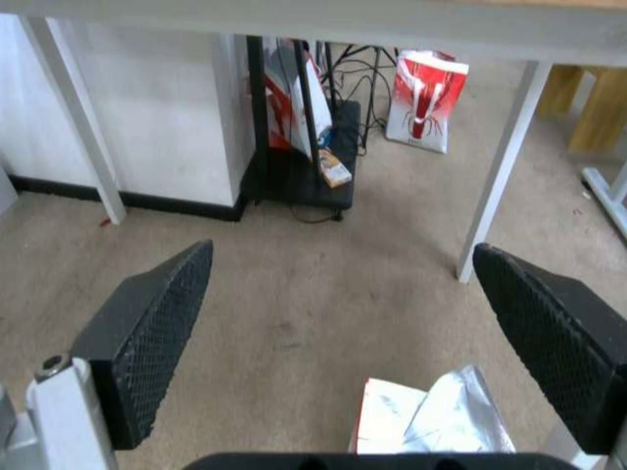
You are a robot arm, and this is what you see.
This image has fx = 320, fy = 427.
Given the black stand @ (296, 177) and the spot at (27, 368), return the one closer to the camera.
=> Looks like the spot at (27, 368).
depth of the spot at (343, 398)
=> That's 76.4 cm.
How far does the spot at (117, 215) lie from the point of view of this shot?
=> Maybe 110.9 cm.
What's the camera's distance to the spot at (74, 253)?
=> 102.7 cm, roughly.
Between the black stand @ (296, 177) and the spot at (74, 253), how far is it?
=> It comes to 76.6 cm.
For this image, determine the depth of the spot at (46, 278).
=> Roughly 96.5 cm from the viewpoint.
